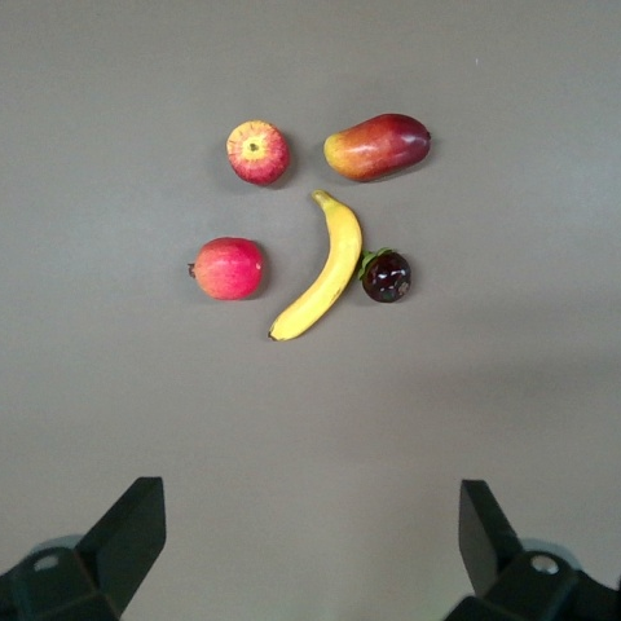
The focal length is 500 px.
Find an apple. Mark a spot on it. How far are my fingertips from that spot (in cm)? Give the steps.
Where the fingertips would meet: pixel (311, 505), depth ≈ 16.4 cm
Apple: pixel (256, 145), depth ≈ 56.1 cm
Ahead = object depth - fingertip depth = 56.1 - 16.4 = 39.7 cm
Right of the fingertips ≈ -8.6 cm
Down from the fingertips ≈ -25.3 cm
Straight-line distance = √(ahead² + right² + down²) = √(39.7² + (-8.6)² + (-25.3)²) = 47.9 cm
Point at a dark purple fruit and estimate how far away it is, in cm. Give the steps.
Position in the image: (383, 271)
Opposite edges: (384, 249), (384, 302)
Apparent size = 302 - 249 = 53 px
Actual size ≈ 6.3 cm
Depth = focal length × actual size / apparent size = 500 × 6.3 / 53 = 59.4 cm
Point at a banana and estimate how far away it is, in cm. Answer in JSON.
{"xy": [315, 303], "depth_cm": 60.4}
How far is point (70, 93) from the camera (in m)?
0.622
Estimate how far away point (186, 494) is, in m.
0.680
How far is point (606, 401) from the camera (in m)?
0.641
